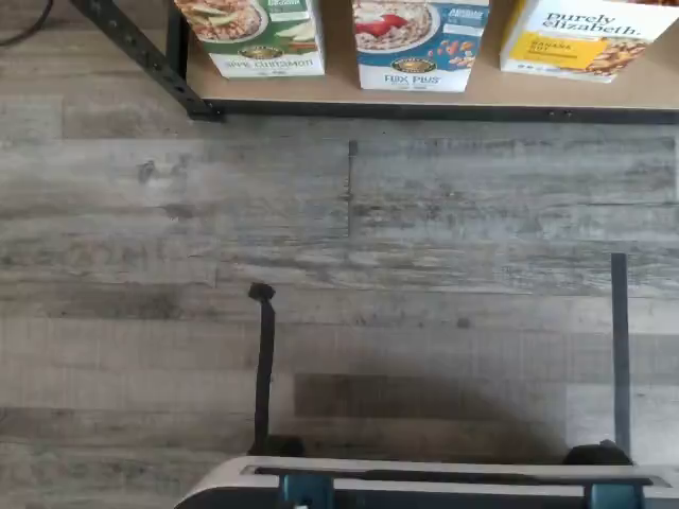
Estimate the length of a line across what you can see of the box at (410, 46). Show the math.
Actual span ≈ 12.3 cm
Endpoints: (357, 46), (479, 46)
Span in pixels = 479 − 357 = 122 px
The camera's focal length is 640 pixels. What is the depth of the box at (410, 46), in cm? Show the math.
Depth = focal length × actual span / span in pixels = 640 × 12.3 / 122 = 64.5 cm
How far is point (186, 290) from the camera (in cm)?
87.1
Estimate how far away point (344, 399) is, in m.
0.849
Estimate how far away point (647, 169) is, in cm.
83.3
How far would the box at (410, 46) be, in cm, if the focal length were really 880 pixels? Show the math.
Depth = focal length × actual span / span in pixels = 880 × 12.3 / 122 = 88.7 cm
